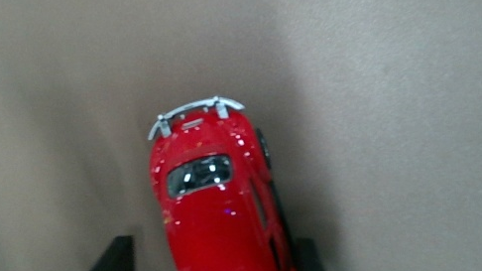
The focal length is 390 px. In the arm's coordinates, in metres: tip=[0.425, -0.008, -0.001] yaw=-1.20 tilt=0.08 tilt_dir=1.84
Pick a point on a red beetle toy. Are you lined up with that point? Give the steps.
Red beetle toy: pixel (220, 225)
Where the gripper would land: (217, 256)
Error right in the image ≈ 0.006 m
Error up in the image ≈ 0.027 m
Image right, in the arm's axes = (cos(yaw), sin(yaw)) = (cos(-1.20), sin(-1.20)) = (0.362, -0.932)
Image up, in the arm's axes = (-sin(yaw), cos(yaw)) = (0.932, 0.362)
Move = error right * image right + error up * image up = 0.006 * (0.362, -0.932) + 0.027 * (0.932, 0.362) = (0.027, 0.004) m
Goal = tip + move = (0.425, -0.008) + (0.027, 0.004) = (0.452, -0.004) m
Distance to move = sqrt(0.027^2 + 0.004^2) = 0.027 m
Lined up (within 0.02 m)? 0.027 >= 0.02, so no
